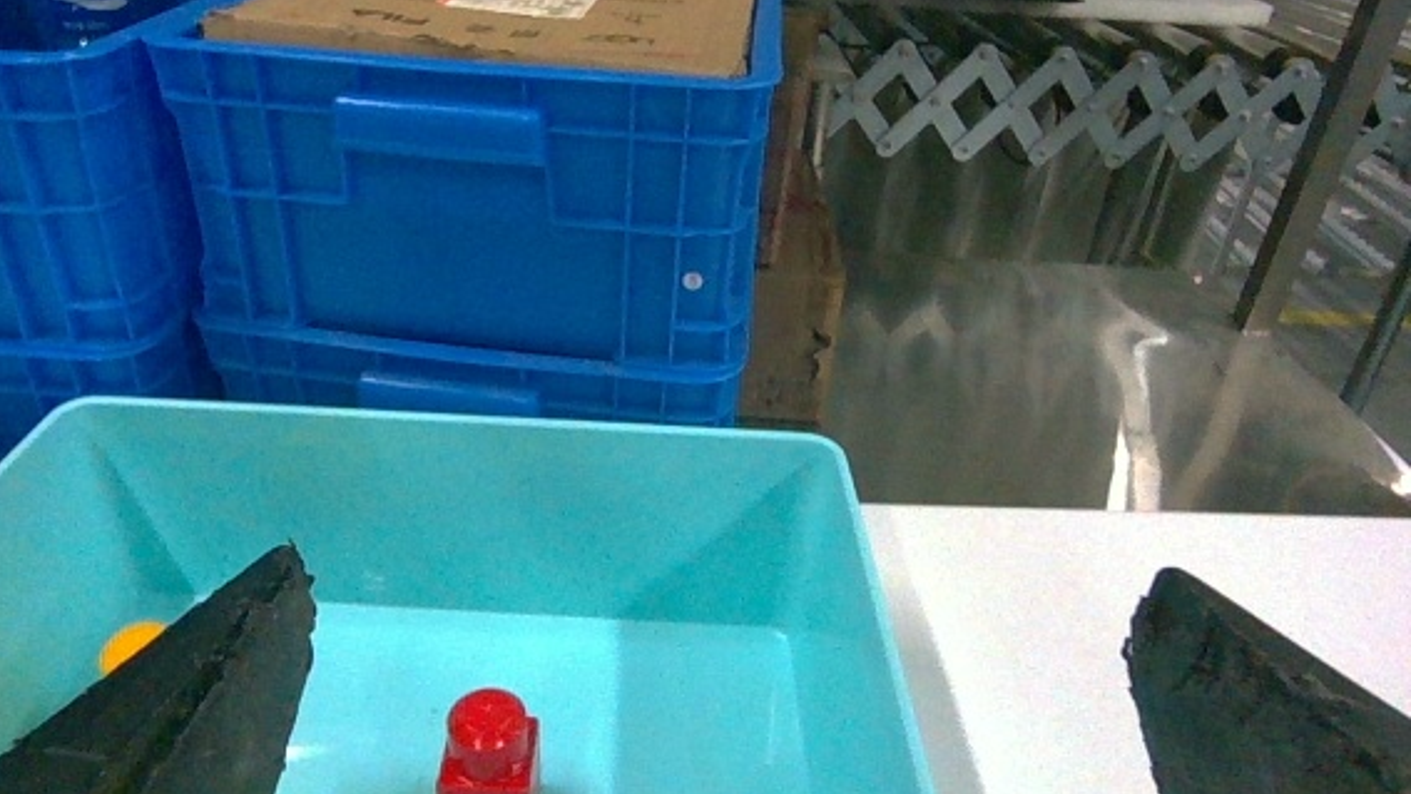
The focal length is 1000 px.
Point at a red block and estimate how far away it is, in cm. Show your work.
Location: (488, 772)
Opposite edges: (439, 771), (534, 775)
Size in pixels = sqrt((534 - 439)^2 + (775 - 771)^2) = 95 px
Actual size: about 3.1 cm
Distance from the camera = focal length * actual size / size in pixels = 1000 * 3.1 / 95 = 32.6 cm
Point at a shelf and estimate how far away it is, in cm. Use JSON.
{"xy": [1325, 115], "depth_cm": 114.0}
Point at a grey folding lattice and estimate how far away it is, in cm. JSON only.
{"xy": [1061, 90], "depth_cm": 137.0}
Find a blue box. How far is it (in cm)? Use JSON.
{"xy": [441, 489], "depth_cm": 41.2}
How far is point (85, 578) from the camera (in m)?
0.402
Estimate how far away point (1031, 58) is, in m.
1.348
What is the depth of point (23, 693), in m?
0.365
